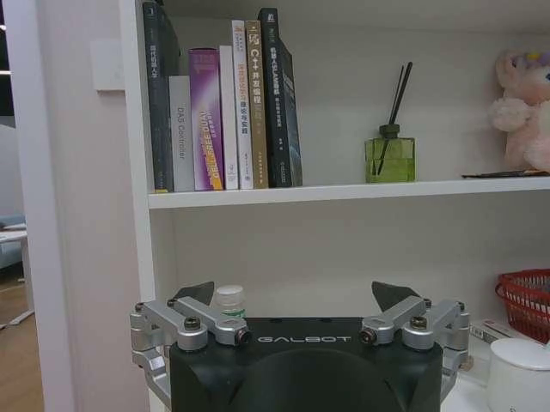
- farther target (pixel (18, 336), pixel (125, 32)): Pixel (18, 336).
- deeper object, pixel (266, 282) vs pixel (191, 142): Pixel (266, 282).
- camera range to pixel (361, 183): 60 cm.
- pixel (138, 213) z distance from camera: 42 cm.
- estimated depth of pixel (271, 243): 70 cm.
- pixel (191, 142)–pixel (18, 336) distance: 297 cm.
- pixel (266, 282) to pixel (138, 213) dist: 35 cm.
